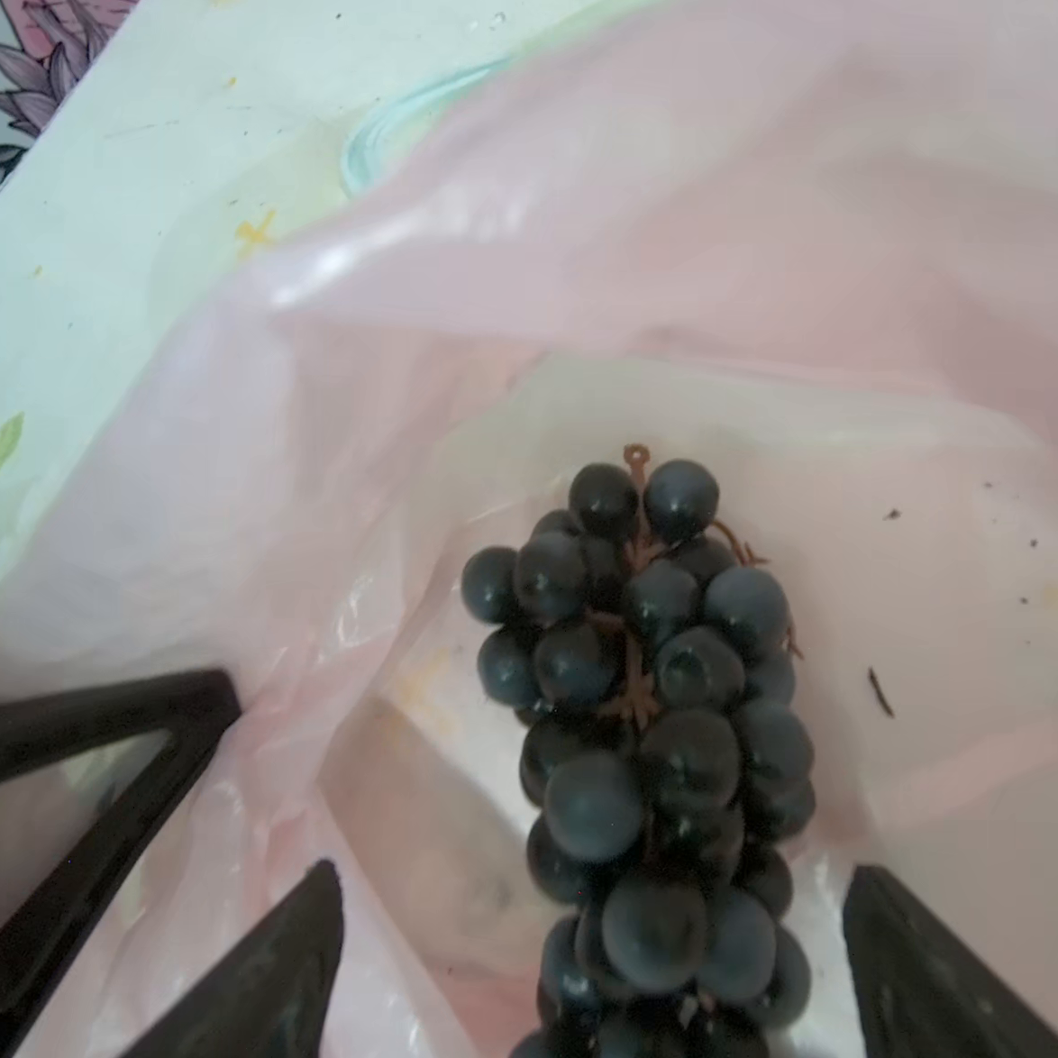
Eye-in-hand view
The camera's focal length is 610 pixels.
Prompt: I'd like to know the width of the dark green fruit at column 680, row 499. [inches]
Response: 0.7 inches

